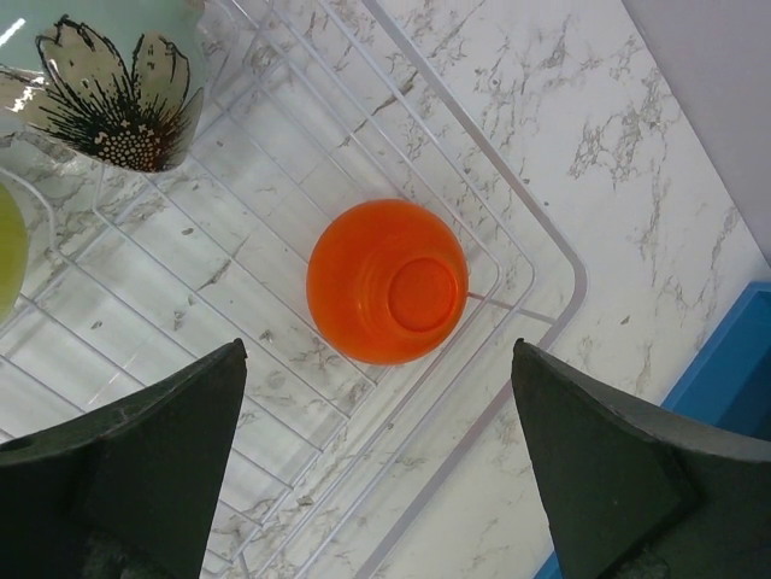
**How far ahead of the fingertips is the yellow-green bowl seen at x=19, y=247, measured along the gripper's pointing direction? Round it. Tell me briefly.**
Around 7 centimetres to go.

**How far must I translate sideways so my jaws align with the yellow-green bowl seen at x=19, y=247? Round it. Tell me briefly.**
16 centimetres to the left, more or less.

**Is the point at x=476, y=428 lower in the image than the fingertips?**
Yes.

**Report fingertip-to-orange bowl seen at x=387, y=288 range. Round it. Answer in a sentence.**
The orange bowl seen at x=387, y=288 is 11 centimetres away.

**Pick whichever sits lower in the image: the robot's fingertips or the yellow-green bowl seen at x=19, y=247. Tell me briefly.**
The robot's fingertips are lower in the image.

